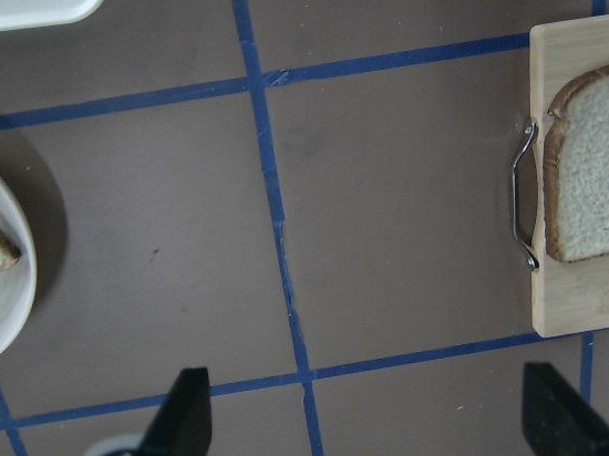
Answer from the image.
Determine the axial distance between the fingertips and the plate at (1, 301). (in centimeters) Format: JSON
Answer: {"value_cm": 20.6}
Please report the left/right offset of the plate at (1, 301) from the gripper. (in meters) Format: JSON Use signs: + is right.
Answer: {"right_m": -0.246}
